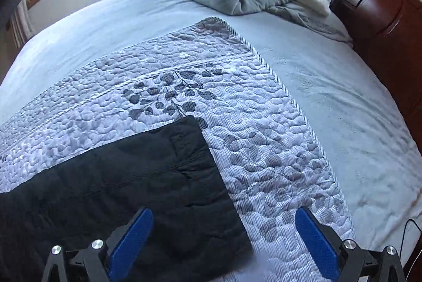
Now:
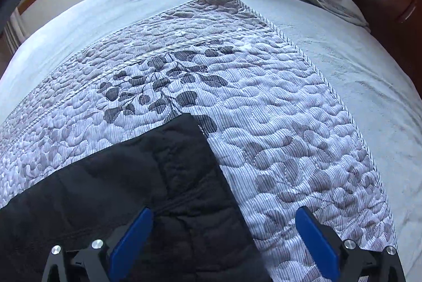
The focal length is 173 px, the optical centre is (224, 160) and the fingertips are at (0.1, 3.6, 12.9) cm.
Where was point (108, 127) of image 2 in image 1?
[133, 122]
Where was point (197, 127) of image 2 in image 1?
[195, 124]
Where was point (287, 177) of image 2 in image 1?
[250, 156]
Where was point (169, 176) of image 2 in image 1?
[179, 148]
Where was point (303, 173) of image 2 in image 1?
[261, 154]
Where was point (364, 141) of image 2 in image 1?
[315, 137]
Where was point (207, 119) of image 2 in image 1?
[202, 120]
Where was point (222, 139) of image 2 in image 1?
[211, 132]
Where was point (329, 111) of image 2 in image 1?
[287, 116]
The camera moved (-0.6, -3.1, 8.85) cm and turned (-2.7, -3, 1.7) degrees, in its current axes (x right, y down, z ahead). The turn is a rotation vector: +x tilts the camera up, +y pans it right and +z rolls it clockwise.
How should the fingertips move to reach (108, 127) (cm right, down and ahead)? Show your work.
In image 1: (133, 122)
Lens distortion: too large to triangulate
Depth ≈ 14.9 cm
Right of the camera ≈ -12.0 cm
Down from the camera ≈ -3.5 cm
From the fingertips = (right, down, depth) - fingertips = (-12.0, -3.5, 14.9) - (0.1, 3.6, 12.9) = (-12.1, -7.1, 2.0) cm
Is that point where the fingertips would close? no
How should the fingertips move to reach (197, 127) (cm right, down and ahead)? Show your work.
In image 1: (195, 124)
Lens distortion: too large to triangulate
Depth ≈ 14.8 cm
Right of the camera = (x - centre x) * depth / focal length = (197 - 224) * 14.8 / 173 = -2.3 cm
Down from the camera = (y - centre y) * depth / focal length = (127 - 160) * 14.8 / 173 = -2.8 cm
From the fingertips = (right, down, depth) - fingertips = (-2.3, -2.8, 14.8) - (0.1, 3.6, 12.9) = (-2.4, -6.4, 1.9) cm
Is that point where the fingertips would close? no
